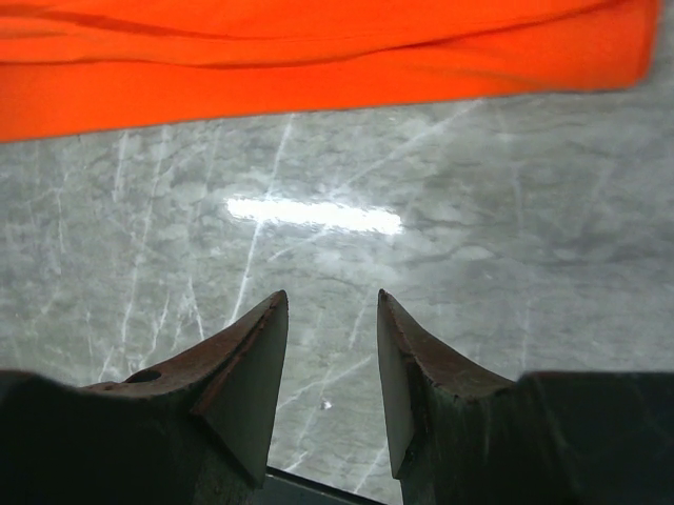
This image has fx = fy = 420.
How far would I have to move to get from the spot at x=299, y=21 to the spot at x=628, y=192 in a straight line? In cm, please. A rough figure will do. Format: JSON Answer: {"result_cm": 16}
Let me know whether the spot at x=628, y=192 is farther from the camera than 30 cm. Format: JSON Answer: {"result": false}
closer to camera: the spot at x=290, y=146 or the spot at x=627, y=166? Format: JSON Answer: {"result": "spot at x=627, y=166"}
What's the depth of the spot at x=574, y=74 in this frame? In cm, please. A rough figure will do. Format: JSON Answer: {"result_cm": 16}
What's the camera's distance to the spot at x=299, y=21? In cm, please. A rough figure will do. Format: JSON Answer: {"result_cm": 19}
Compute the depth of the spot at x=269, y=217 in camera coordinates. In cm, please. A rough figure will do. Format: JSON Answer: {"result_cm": 24}
